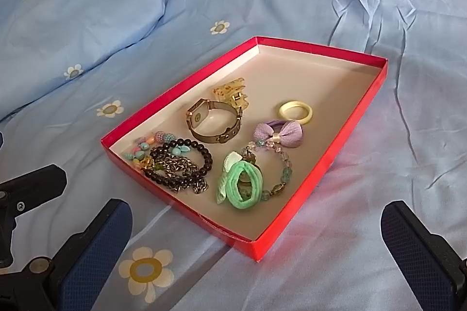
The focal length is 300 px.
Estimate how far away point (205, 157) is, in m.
0.28
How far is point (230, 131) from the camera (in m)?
0.30
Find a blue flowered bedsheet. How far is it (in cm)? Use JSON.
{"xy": [58, 13], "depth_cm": 58.1}
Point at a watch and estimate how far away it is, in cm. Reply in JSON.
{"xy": [195, 113], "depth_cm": 32.3}
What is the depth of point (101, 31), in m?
0.63
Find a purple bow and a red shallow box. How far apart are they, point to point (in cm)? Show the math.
Purple bow: pixel (290, 135), depth ≈ 28.1 cm
Red shallow box: pixel (336, 81), depth ≈ 36.7 cm
Gap across the image ≈ 9.3 cm
Depth gap = 36.7 − 28.1 = 8.6 cm
Total distance = √(gap across the image² + depth gap²) = √(9.3² + 8.6²) = 12.7 cm
